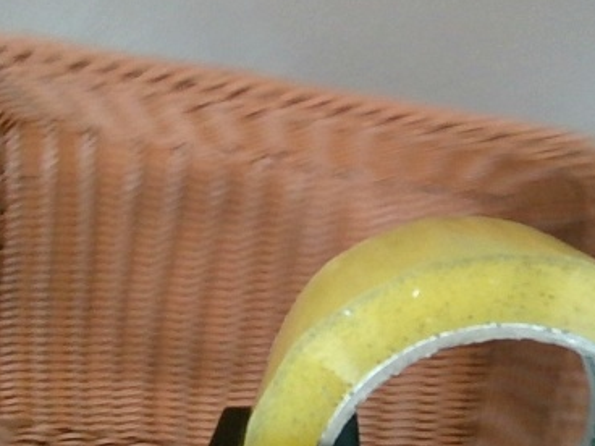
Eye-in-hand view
- Which is more close to camera, the tape located at (498,306) or the basket located at (96,259)?
= tape
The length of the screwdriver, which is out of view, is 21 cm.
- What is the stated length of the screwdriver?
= The stated length of the screwdriver is 21 cm.
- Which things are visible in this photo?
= A roll of yellow tape, an orange-brown woven basket, parts of a dark object at the bottom edge and a plain grey surface are visible.
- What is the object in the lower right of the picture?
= A roll of tape.
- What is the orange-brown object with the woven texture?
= The orange-brown object with the woven texture is a basket.
